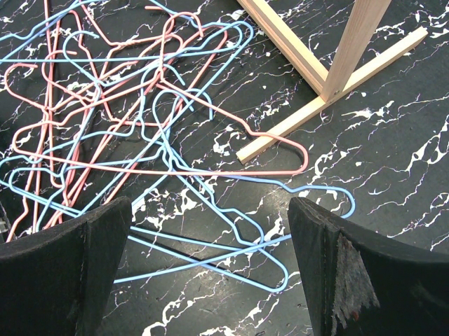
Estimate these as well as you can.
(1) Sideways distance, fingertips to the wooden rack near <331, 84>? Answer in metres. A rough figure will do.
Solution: right by 0.13
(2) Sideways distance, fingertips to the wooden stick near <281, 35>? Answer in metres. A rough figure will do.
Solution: right by 0.08
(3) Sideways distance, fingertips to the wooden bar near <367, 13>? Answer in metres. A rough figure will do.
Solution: right by 0.11
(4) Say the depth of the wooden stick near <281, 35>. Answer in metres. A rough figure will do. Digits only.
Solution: 0.34
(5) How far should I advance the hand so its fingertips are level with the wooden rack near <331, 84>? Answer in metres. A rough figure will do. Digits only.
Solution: 0.17
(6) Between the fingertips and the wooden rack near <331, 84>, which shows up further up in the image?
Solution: the wooden rack near <331, 84>
